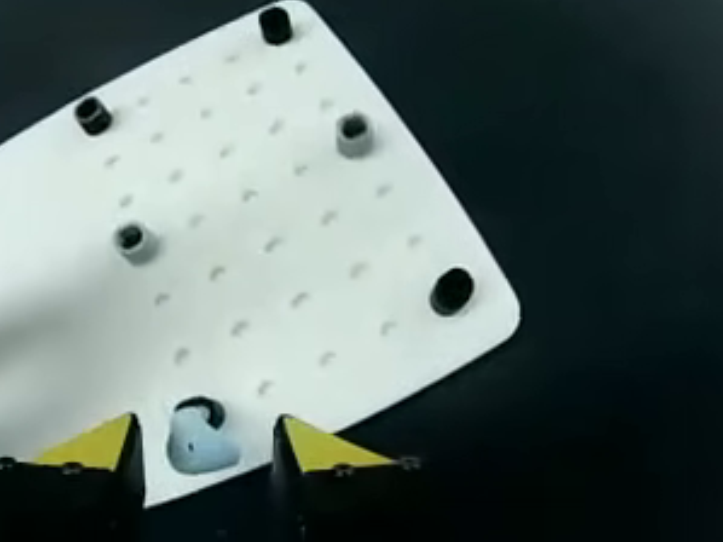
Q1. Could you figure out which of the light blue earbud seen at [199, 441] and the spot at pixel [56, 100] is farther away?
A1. The spot at pixel [56, 100]

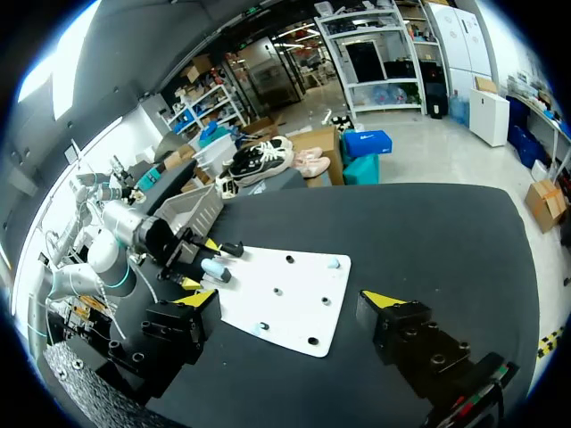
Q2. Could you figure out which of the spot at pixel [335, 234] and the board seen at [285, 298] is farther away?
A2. The spot at pixel [335, 234]

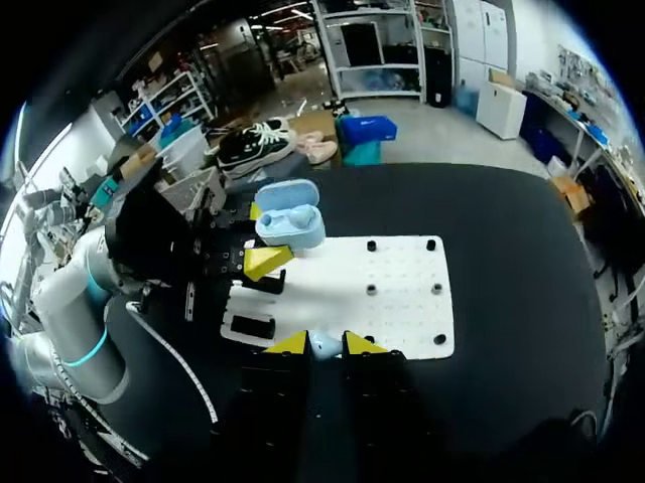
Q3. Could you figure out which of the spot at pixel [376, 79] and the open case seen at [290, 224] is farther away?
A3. The spot at pixel [376, 79]

